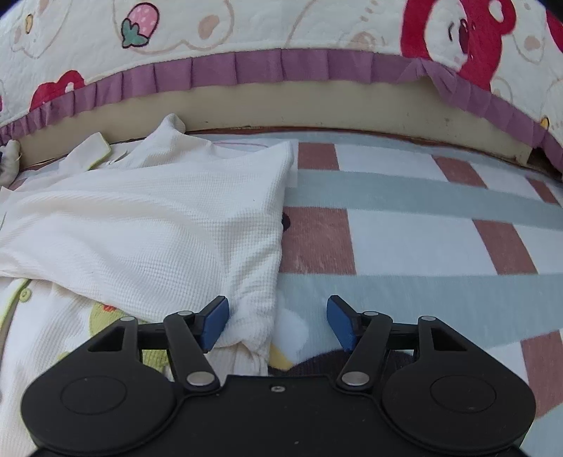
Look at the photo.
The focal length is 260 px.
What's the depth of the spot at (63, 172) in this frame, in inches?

around 11.4in

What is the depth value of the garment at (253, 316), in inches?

around 6.0in

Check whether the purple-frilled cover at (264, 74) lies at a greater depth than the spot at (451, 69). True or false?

true

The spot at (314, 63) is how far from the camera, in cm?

around 26.3cm

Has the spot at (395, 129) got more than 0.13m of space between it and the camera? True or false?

true

